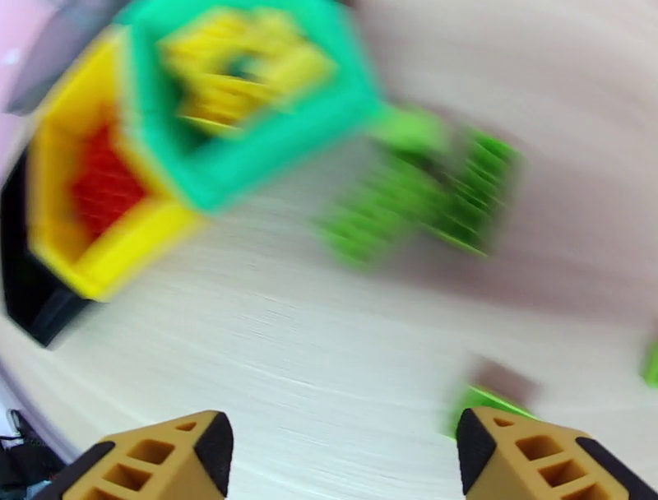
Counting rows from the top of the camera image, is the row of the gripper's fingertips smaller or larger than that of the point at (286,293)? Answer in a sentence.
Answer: The row number is larger for the gripper's fingertips.
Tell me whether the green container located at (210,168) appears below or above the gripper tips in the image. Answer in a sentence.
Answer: In the image, the green container located at (210,168) is above the gripper tips.
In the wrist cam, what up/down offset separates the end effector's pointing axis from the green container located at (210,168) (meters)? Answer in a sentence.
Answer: Move 0.05 m up.
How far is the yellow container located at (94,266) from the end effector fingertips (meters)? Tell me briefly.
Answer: Something like 0.21 m.
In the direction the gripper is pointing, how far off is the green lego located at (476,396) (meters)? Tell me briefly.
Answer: Estimated 0.05 m.
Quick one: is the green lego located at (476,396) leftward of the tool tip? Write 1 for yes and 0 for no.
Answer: 0
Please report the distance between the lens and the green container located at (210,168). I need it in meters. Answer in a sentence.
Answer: It's about 0.18 m away.
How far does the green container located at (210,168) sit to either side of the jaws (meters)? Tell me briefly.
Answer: Roughly 0.07 m to the left.
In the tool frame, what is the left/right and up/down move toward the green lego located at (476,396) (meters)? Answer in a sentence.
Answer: Move the gripper 0.07 m to the right and 0.05 m down.
